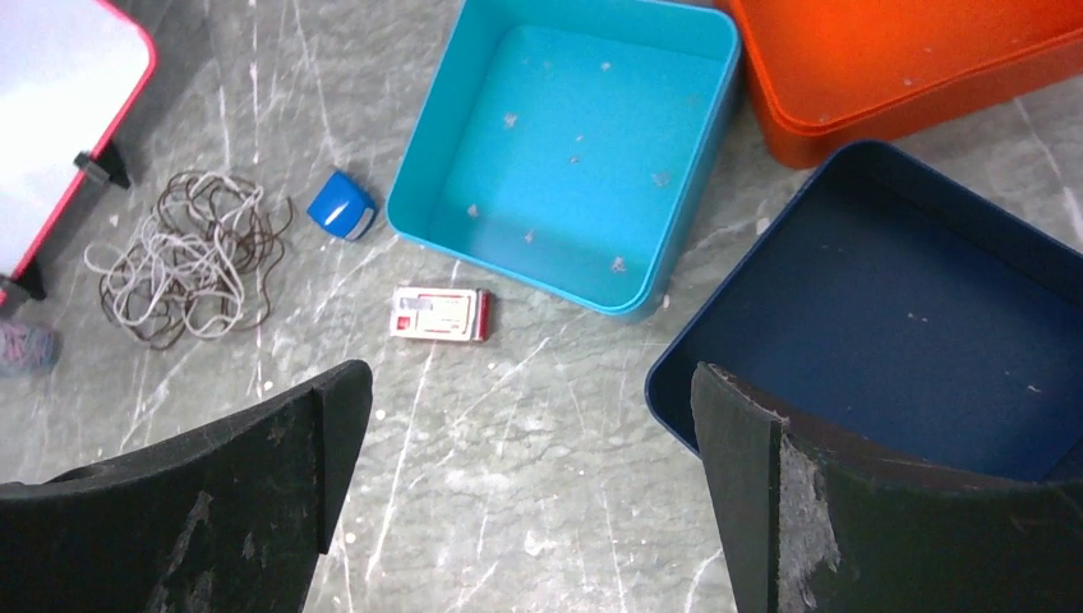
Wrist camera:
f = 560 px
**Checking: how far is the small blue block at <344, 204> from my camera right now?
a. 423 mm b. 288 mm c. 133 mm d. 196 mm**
a

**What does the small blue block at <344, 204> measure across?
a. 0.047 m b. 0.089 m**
a

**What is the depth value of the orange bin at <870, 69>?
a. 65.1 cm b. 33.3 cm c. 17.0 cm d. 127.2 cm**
b

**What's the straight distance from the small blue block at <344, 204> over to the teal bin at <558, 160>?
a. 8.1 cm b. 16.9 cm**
b

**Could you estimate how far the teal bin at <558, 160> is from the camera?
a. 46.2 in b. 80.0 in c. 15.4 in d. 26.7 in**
c

